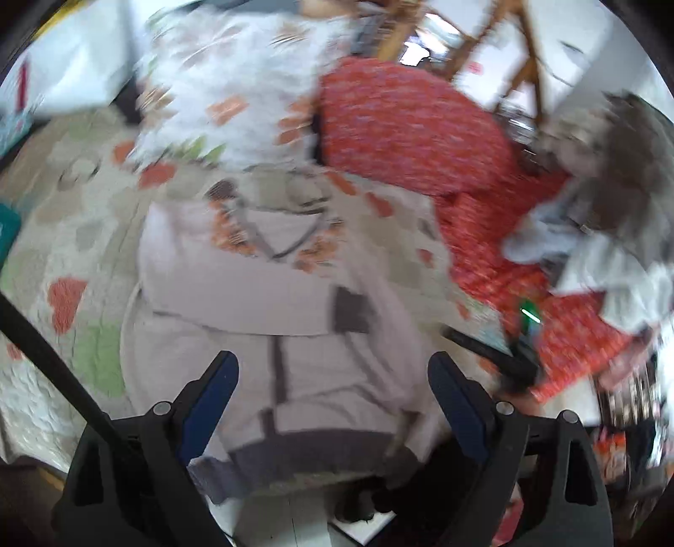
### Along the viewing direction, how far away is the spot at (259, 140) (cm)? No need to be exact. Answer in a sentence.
Looking through the camera, the spot at (259, 140) is about 49 centimetres away.

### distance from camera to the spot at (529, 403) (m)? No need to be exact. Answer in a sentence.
The spot at (529, 403) lies at roughly 0.25 metres from the camera.

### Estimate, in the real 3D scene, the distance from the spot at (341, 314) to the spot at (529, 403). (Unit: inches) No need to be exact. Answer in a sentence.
Measured in 3D, the distance from the spot at (341, 314) to the spot at (529, 403) is 13 inches.

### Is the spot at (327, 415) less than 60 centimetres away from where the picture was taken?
yep

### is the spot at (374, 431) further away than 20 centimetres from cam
yep

